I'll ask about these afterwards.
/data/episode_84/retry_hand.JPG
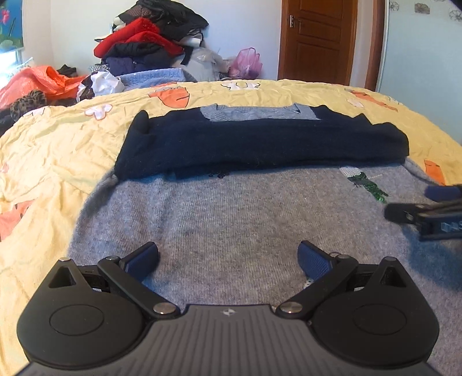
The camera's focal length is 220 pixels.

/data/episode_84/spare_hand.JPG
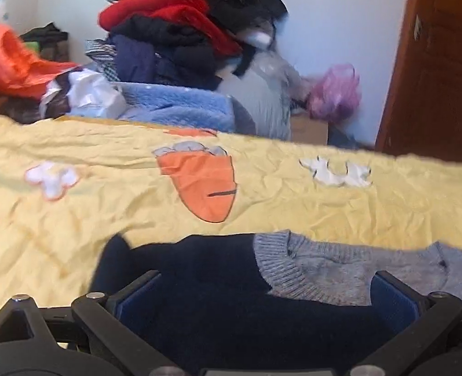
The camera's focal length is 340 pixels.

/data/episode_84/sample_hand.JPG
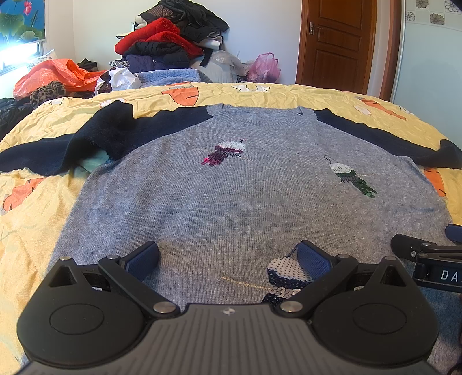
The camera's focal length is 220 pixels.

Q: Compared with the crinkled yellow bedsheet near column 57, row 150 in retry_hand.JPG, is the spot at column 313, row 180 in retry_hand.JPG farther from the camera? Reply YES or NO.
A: NO
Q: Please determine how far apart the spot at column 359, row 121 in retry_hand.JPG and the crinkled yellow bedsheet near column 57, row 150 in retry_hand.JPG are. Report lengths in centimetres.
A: 51.0 cm
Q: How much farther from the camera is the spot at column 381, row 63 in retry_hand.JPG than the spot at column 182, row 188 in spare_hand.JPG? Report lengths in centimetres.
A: 58.4 cm
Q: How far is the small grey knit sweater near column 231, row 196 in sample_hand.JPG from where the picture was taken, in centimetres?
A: 18.6 cm
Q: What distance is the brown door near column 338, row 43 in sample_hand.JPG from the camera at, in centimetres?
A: 168.9 cm
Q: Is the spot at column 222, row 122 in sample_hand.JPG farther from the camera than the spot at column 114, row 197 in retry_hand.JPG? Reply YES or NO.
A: YES
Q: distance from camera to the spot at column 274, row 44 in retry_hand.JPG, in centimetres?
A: 183.8 cm
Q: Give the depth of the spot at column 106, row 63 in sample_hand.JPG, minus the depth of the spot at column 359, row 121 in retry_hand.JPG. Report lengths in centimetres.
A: 162.3 cm
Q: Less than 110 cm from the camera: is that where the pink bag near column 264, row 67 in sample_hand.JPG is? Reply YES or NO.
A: NO
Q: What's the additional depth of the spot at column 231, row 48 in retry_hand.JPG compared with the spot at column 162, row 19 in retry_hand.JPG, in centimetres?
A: 60.0 cm
